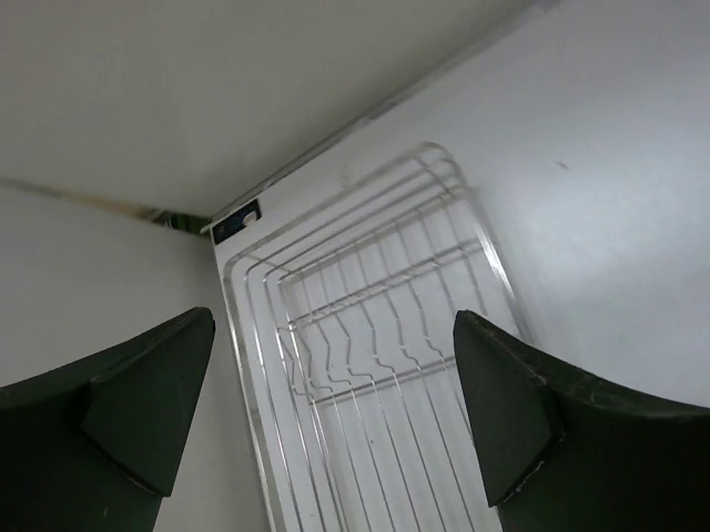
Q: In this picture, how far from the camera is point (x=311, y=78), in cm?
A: 49.2 cm.
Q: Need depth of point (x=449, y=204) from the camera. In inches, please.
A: 19.5 in.
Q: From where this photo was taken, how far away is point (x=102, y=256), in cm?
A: 58.0 cm.
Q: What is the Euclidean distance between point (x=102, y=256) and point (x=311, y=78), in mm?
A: 361 mm.
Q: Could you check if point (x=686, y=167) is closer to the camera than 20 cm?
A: No.
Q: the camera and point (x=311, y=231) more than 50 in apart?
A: No.
